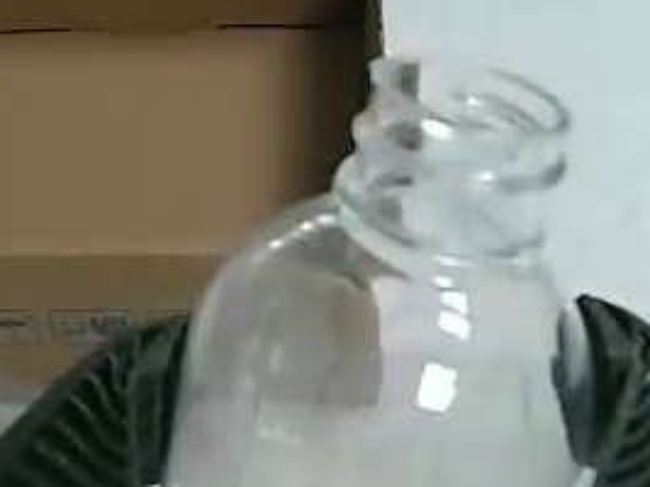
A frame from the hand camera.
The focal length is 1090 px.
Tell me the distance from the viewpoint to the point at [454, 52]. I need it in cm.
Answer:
The depth is 37.0 centimeters.
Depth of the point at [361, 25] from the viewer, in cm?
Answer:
Roughly 36.1 centimeters from the viewpoint.
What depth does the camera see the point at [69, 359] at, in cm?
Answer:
Around 25.9 centimeters.
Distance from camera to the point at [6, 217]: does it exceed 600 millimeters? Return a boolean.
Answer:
false
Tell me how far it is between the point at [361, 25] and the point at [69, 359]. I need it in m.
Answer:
It comes to 0.159 meters.
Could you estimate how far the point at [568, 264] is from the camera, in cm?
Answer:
I'd estimate 30.0 centimeters.
